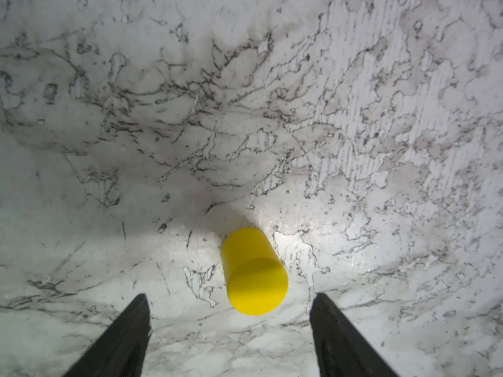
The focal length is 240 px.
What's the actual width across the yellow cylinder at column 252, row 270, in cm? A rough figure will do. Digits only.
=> 3
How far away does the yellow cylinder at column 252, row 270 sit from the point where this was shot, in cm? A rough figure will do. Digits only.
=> 11
